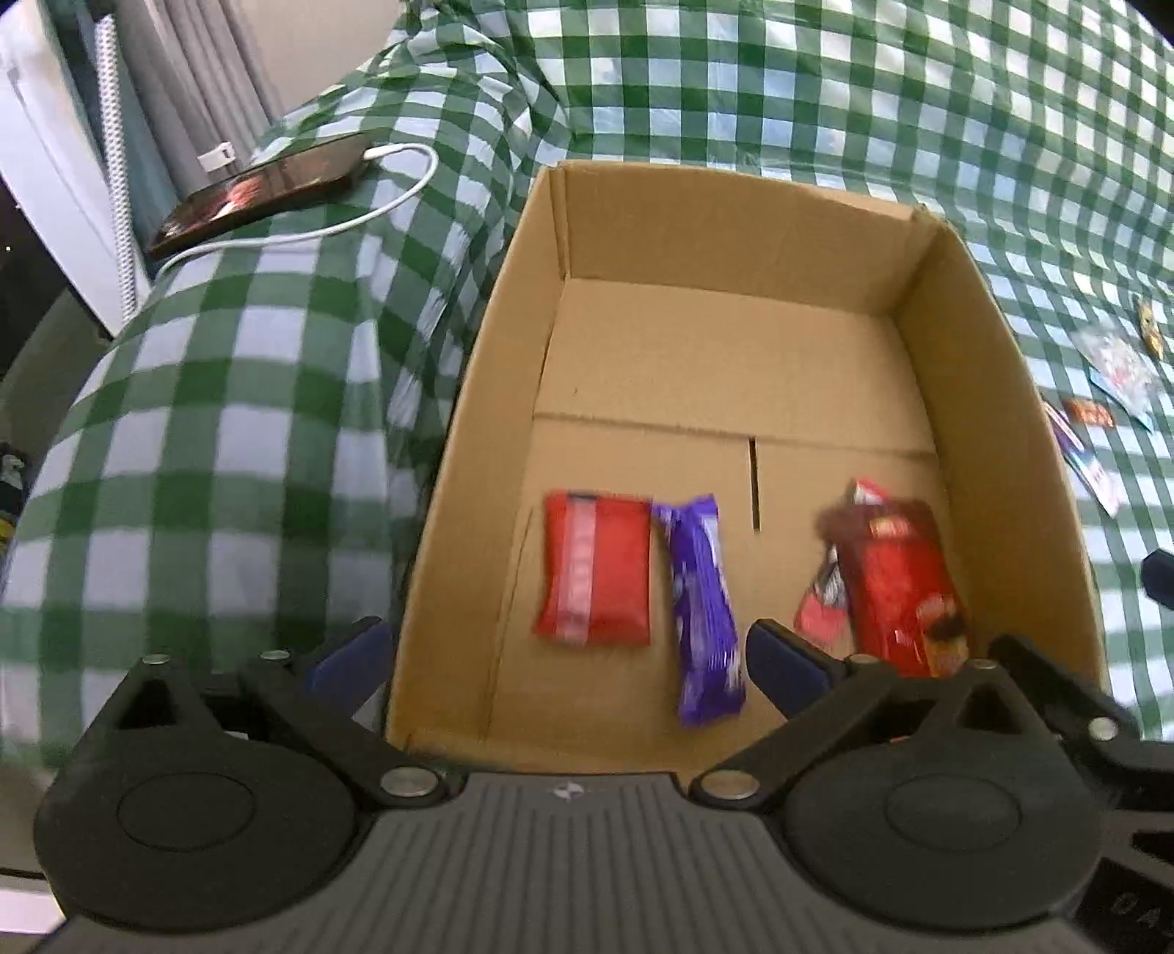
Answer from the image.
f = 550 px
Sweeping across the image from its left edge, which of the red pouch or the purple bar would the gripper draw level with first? The purple bar
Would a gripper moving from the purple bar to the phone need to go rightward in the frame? No
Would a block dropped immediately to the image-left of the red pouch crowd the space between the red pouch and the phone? Yes
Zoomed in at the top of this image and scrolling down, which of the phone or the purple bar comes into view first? The phone
